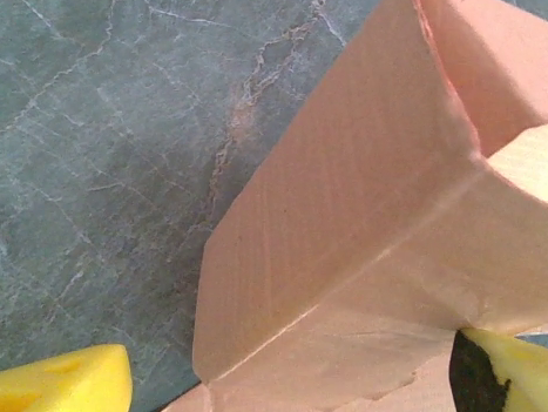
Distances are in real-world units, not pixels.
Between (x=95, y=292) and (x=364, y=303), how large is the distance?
0.261 feet

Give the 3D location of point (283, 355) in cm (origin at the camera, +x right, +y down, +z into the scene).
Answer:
(0.2, 3.3, 10.5)

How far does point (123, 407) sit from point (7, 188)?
0.210 ft

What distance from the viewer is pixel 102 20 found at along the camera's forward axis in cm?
13.4

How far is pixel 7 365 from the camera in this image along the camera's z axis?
0.383 ft

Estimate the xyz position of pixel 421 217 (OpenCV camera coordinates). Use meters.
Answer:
(0.021, 0.002, 0.065)

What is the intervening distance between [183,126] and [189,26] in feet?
0.111

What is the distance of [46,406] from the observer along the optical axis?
6.7 centimetres

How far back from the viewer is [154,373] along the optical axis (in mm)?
137

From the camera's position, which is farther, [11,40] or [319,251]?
[11,40]

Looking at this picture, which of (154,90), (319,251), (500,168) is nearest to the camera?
(500,168)

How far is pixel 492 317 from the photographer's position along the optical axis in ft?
0.295

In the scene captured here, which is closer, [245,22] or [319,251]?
[319,251]

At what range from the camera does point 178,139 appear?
0.477ft

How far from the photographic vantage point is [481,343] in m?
0.081

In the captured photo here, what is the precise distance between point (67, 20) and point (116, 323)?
0.284 feet

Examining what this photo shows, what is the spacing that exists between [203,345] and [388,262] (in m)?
0.076

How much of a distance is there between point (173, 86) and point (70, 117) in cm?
3.3

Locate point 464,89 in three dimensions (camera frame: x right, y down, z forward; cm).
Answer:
(2.7, -1.6, 6.4)

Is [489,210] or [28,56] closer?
[489,210]

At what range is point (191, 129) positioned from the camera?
0.485 ft

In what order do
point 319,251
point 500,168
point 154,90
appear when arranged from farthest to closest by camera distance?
point 154,90, point 319,251, point 500,168

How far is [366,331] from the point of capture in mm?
95
